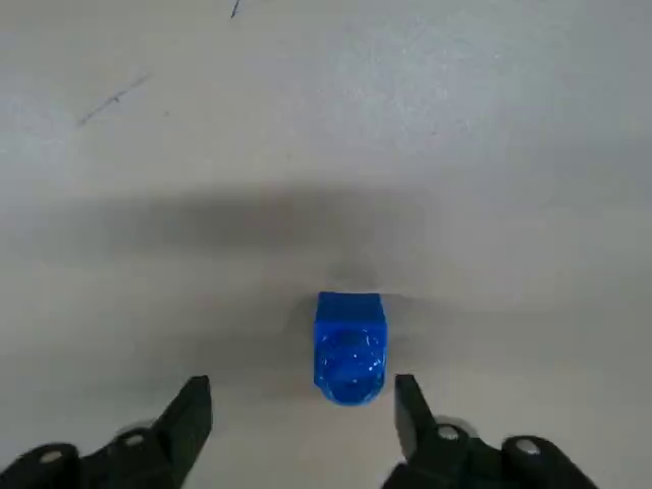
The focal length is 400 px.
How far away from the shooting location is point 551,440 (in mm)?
212

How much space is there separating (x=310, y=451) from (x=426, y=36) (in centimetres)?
21.8

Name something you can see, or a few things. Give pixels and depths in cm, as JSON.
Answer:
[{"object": "blue block", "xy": [348, 347], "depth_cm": 15.7}]

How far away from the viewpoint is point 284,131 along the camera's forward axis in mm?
181

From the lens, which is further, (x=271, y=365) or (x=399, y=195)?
(x=271, y=365)

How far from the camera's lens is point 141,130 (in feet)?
0.601

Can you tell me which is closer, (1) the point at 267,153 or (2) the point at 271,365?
(1) the point at 267,153

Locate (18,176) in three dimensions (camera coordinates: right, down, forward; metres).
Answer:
(-0.150, -0.034, 0.190)

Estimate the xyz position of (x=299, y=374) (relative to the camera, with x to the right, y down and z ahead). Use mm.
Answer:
(-15, 68, 209)

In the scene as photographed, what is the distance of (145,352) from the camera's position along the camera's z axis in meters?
0.209

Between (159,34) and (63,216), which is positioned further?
(63,216)

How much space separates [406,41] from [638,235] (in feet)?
0.466

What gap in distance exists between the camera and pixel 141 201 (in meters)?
0.191

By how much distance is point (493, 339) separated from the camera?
0.201 meters

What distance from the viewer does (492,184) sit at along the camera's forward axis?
0.183 m

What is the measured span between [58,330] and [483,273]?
0.222 meters

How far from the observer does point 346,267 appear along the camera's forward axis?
7.66 inches

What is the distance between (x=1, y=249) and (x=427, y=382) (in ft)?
0.751
